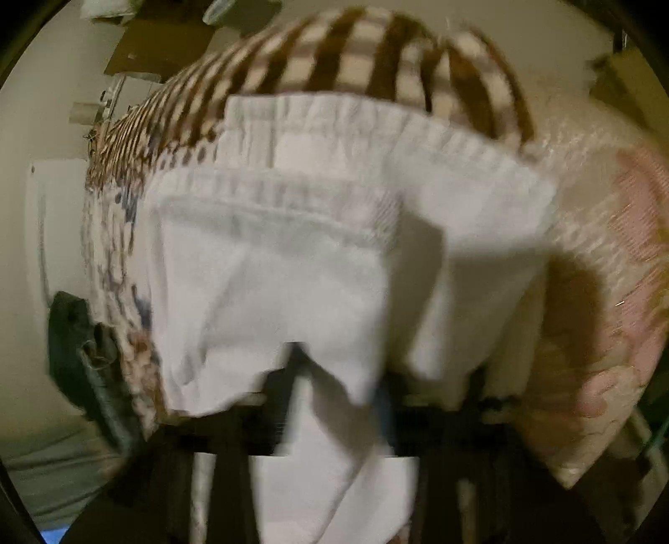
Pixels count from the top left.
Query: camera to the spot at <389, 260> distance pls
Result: around 4.0 inches
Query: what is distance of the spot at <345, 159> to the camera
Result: around 4.5 inches
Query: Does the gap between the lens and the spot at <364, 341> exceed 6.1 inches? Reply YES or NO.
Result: NO
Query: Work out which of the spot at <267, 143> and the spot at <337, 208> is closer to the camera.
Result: the spot at <337, 208>
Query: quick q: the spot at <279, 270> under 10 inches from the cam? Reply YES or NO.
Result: YES
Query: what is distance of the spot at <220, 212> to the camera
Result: around 5.6 inches
